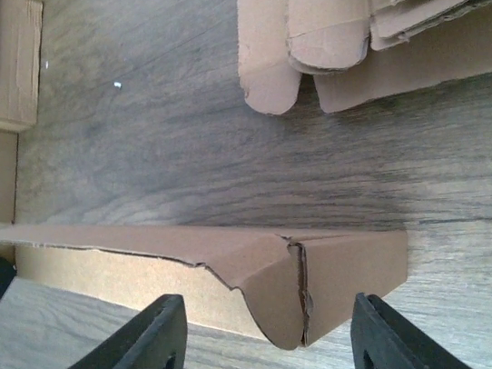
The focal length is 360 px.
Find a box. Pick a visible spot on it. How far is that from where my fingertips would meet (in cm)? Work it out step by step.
Where the fingertips would meet: pixel (269, 316), depth ~ 9.5 cm
Box: pixel (284, 285), depth ~ 10.7 cm
Ahead = object depth - fingertip depth = 10.7 - 9.5 = 1.2 cm
Right of the fingertips ~ 0.5 cm
Down from the fingertips ~ -0.5 cm
Distance = sqrt(ahead**2 + right**2 + down**2) = sqrt(1.2**2 + 0.5**2 + (-0.5)**2) = 1.4 cm
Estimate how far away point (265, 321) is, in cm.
10.1
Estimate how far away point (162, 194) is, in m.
0.340
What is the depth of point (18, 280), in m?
0.500
